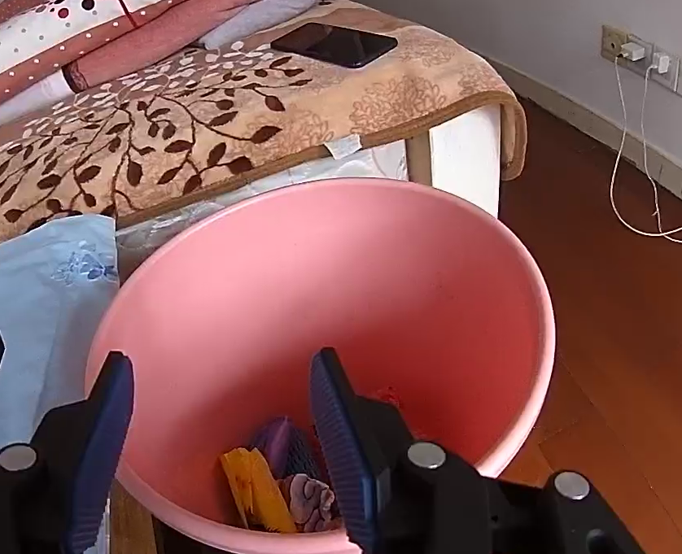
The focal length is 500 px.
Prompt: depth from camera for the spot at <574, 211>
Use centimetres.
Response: 103.6 cm.

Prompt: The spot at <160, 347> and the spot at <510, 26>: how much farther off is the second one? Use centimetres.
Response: 111.7 cm.

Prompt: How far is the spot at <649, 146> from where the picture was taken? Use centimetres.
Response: 105.4 cm.

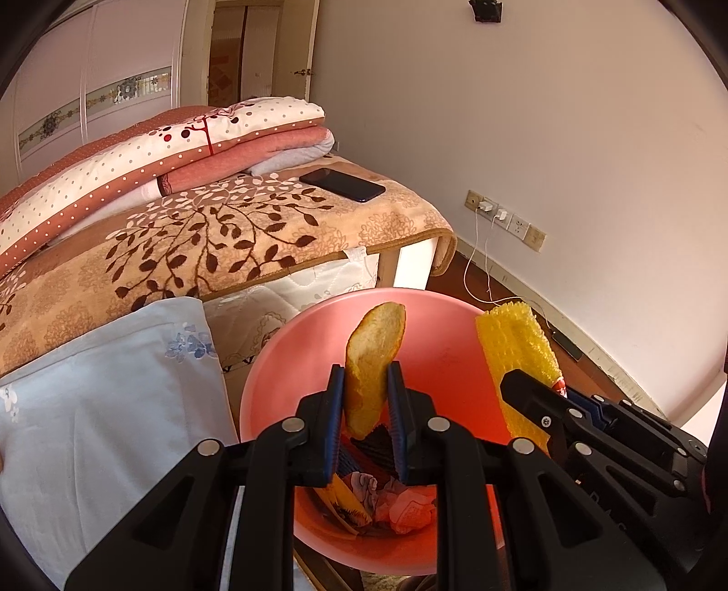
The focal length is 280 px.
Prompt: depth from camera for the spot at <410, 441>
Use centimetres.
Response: 7.3 cm.

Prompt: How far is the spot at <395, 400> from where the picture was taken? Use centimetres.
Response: 9.2 cm.

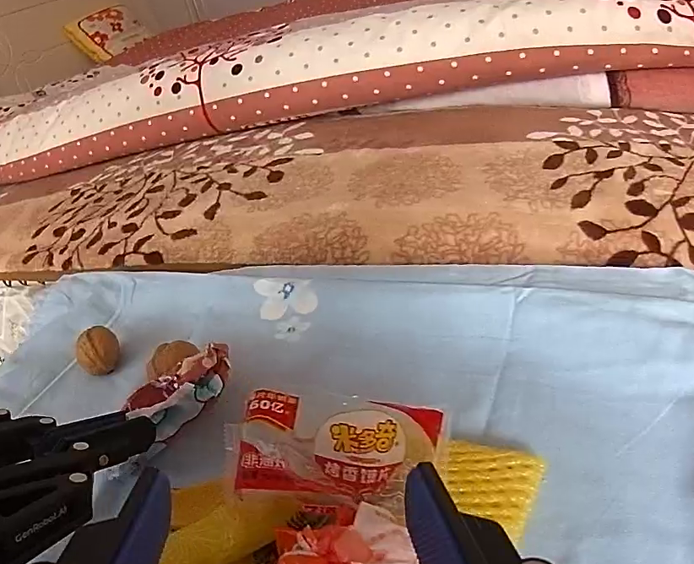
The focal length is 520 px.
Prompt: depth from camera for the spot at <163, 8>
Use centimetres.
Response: 228.2 cm.

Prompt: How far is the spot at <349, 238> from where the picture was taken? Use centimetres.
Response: 41.7 cm.

